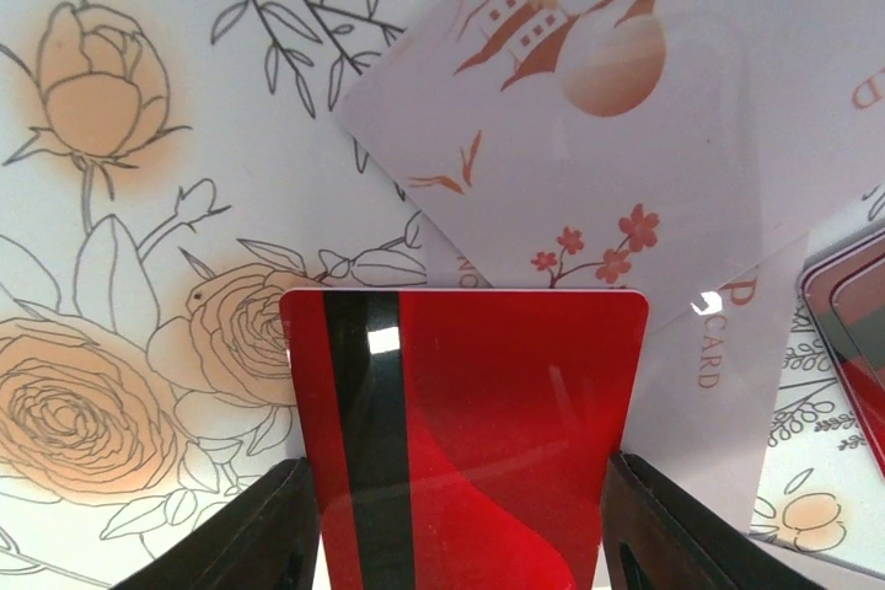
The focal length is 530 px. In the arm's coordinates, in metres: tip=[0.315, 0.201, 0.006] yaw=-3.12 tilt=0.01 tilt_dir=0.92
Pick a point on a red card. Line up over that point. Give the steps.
Red card: pixel (462, 386)
Spot straight below the gripper: (466, 487)
Gap right in the picture ≈ -0.001 m
Gap up in the picture ≈ 0.023 m
Picture right, in the arm's axes = (cos(yaw), sin(yaw)) = (cos(-3.12), sin(-3.12)) = (-1.000, -0.022)
Picture up, in the arm's axes = (-sin(yaw), cos(yaw)) = (0.022, -1.000)
Move = gap right × picture right + gap up × picture up = -0.001 × (-1.000, -0.022) + 0.023 × (0.022, -1.000) = (0.002, -0.023) m
Goal = tip + move = (0.315, 0.201) + (0.002, -0.023) = (0.317, 0.178) m
Distance to move = √(0.002² + (-0.023)²) = 0.023 m
Lined up to begin with (within 0.02 m)? 0.023 ≥ 0.02, so no
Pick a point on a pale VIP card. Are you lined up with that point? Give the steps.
Pale VIP card: pixel (621, 140)
Spot straight below the gripper: (466, 487)
Gap right in the picture ≈ 0.020 m
Gap up in the picture ≈ 0.061 m
Picture right, in the arm's axes = (cos(yaw), sin(yaw)) = (cos(-3.12), sin(-3.12)) = (-1.000, -0.022)
Picture up, in the arm's axes = (-sin(yaw), cos(yaw)) = (0.022, -1.000)
Move = gap right × picture right + gap up × picture up = 0.020 × (-1.000, -0.022) + 0.061 × (0.022, -1.000) = (-0.019, -0.061) m
Goal = tip + move = (0.315, 0.201) + (-0.019, -0.061) = (0.296, 0.140) m
Distance to move = √((-0.019)² + (-0.061)²) = 0.064 m
Lined up (within 0.02 m)? 0.064 ≥ 0.02, so no
